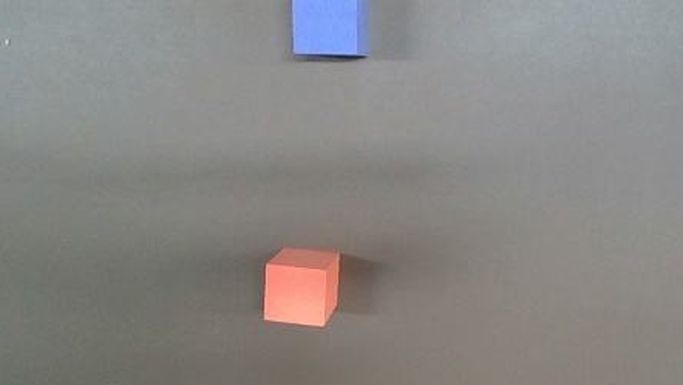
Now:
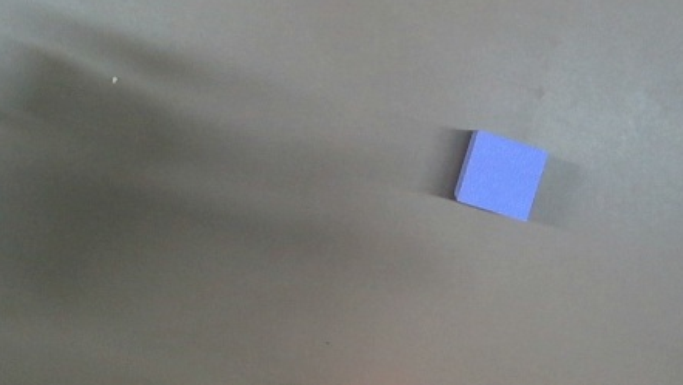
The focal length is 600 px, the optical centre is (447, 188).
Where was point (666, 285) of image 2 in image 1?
[521, 82]
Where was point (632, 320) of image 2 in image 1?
[500, 123]
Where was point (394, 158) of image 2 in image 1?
[250, 38]
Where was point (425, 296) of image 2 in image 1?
[314, 150]
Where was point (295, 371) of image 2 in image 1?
[230, 244]
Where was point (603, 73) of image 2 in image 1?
out of view
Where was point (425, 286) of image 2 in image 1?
[312, 142]
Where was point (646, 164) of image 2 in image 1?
out of view
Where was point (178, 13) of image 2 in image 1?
out of view
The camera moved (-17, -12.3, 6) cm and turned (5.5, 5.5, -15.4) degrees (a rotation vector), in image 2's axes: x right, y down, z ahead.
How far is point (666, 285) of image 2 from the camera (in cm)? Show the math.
Same point in image 1: (521, 82)
Lens distortion: small
Without the rotation = (521, 82) rotated by (-5.5, -5.5, 15.4) degrees = (481, 156)
Shift in x = 481 - 666 = -185 px
Pixels from centre = 481 - 447 = 34 px
Depth = (focal length * move right - pixels from centre * move ahead) / shift = (600 * (-17) - 34 * 6) / (-185) = (-10200 - 204) / (-185) = -10404 / (-185) = 56.2 cm
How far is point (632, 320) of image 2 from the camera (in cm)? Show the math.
Same point in image 1: (500, 123)
Lens distortion: small
Without the rotation = (500, 123) rotated by (-5.5, -5.5, 15.4) degrees = (450, 189)
Shift in x = 450 - 632 = -182 px
Pixels from centre = 450 - 447 = 3 px
Depth = (focal length * move right - pixels from centre * move ahead) / shift = (600 * (-17) - 3 * 6) / (-182) = (-10200 - 18) / (-182) = -10218 / (-182) = 56.1 cm
